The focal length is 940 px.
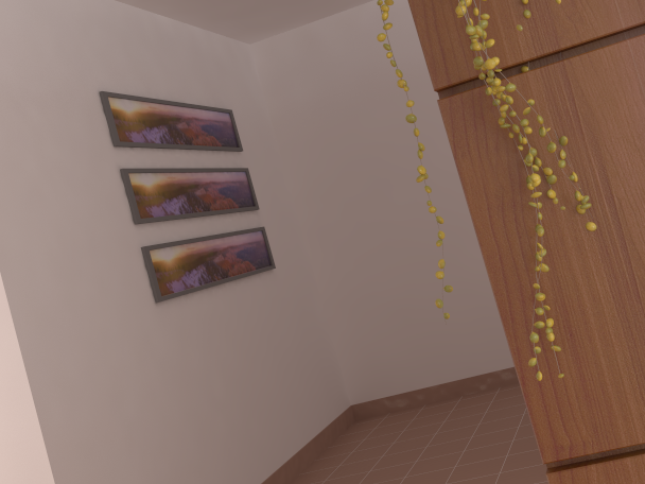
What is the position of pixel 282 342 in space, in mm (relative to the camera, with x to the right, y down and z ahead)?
(-218, 552, 5268)

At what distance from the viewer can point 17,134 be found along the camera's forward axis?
3.48 meters

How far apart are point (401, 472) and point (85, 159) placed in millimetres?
2004

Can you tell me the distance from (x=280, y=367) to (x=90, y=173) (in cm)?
175

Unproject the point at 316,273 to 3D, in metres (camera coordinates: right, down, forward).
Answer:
(-0.04, 0.20, 6.03)

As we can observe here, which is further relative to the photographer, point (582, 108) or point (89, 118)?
point (89, 118)

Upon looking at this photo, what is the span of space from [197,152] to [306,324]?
1353 millimetres

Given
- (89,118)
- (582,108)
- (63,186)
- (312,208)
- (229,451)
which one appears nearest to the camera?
(582,108)

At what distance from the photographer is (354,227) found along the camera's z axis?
233 inches

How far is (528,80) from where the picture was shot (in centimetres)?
94

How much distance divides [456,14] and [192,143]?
396cm

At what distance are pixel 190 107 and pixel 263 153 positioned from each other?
922 millimetres

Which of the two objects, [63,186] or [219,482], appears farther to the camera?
[219,482]

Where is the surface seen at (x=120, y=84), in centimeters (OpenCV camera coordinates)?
(-92, -72, 430)

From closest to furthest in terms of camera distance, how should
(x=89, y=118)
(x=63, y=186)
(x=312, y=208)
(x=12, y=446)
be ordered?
(x=12, y=446) < (x=63, y=186) < (x=89, y=118) < (x=312, y=208)

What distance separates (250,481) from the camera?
449cm

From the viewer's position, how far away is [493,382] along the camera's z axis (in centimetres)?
572

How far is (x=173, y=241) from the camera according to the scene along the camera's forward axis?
4385 millimetres

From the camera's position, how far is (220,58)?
5505mm

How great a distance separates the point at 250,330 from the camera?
194 inches

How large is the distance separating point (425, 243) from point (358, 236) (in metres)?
0.44

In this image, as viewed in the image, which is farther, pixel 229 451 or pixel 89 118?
pixel 229 451

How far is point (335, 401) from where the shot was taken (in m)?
5.79
